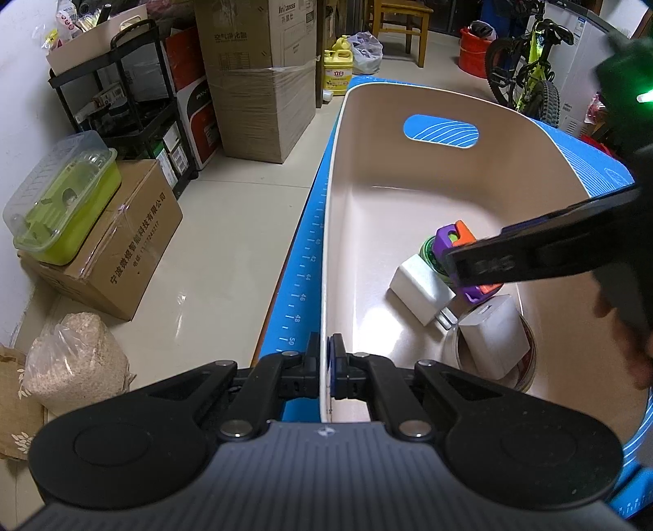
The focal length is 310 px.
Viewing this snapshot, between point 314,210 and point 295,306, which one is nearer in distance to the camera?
point 295,306

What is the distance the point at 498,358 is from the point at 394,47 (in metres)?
2.443

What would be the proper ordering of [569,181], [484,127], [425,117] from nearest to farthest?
1. [569,181]
2. [484,127]
3. [425,117]

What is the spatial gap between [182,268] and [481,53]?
2.165m

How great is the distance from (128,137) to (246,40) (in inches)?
16.88

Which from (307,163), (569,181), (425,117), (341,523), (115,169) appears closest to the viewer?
(341,523)

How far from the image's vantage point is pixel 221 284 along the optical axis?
0.790 m

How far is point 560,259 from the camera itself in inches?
3.63

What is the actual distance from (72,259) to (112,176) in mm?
238

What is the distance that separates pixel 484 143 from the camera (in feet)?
0.892

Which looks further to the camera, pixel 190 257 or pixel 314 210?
pixel 190 257

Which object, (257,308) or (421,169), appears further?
(257,308)

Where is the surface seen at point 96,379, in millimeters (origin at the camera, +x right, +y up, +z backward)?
(-514, -254, -502)

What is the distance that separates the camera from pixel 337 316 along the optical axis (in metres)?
0.223

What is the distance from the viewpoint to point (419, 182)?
1.042 feet

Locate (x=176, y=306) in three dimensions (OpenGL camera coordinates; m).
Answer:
(-0.404, -0.110, -0.748)

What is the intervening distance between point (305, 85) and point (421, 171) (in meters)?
0.908

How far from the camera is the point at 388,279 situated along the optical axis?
264 mm

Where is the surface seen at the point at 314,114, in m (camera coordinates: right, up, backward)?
(-0.051, 0.662, -1.215)

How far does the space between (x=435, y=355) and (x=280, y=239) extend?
70.3 cm

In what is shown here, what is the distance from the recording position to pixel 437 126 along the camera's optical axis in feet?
1.357

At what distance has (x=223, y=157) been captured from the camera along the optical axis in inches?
42.58

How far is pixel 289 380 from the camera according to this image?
0.094 meters
